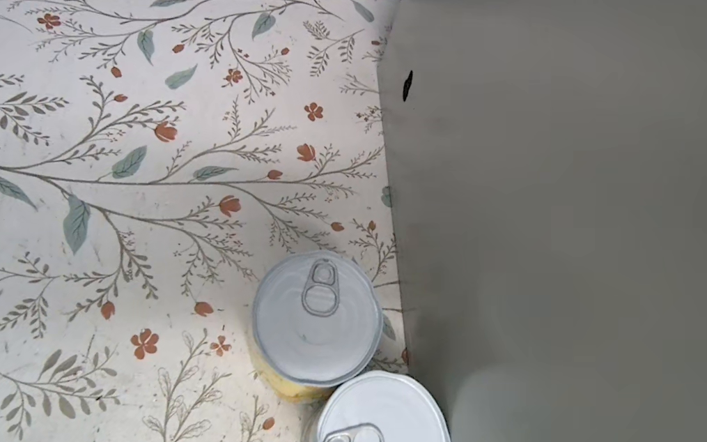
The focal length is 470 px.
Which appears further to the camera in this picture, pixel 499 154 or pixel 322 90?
pixel 322 90

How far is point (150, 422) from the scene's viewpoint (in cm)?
28.0

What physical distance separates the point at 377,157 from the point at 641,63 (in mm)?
267

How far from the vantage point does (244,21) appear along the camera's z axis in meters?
0.43

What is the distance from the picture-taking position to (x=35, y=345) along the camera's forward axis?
28.6 cm

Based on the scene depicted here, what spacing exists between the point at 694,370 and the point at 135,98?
0.38 meters

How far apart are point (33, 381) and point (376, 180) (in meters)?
0.26

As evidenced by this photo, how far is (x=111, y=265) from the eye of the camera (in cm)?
31.4

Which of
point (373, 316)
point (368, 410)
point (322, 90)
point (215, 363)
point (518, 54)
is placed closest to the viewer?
point (518, 54)

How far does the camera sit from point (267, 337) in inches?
10.06

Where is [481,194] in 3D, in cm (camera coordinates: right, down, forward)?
(6.5, -1.2, 23.3)

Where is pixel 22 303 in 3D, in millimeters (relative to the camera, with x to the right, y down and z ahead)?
(-202, 48, 294)

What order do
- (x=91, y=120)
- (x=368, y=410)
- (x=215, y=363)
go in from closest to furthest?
(x=368, y=410)
(x=215, y=363)
(x=91, y=120)

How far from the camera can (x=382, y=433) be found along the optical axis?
0.24 meters

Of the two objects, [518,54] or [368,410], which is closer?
[518,54]

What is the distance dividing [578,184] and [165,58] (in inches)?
13.54

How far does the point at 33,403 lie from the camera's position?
0.895 feet

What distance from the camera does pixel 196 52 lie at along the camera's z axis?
0.40m

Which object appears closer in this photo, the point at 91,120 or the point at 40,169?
the point at 40,169

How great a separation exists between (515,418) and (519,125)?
11.8 cm

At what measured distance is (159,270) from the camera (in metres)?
0.32

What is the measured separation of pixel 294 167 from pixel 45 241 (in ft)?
0.57

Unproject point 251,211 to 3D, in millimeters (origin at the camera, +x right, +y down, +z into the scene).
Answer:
(-75, -5, 352)
